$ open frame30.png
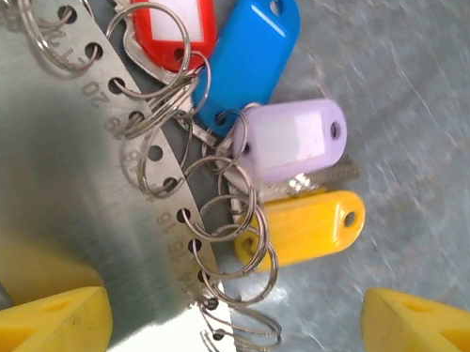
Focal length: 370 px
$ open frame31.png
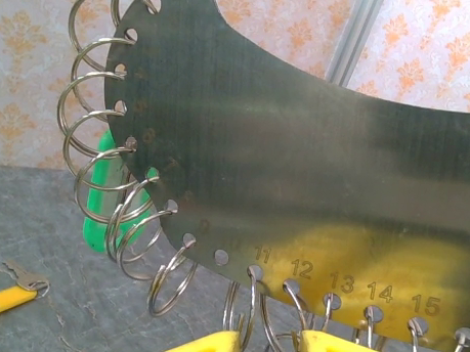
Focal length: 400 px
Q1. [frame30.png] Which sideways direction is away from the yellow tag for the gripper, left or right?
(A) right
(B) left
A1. B

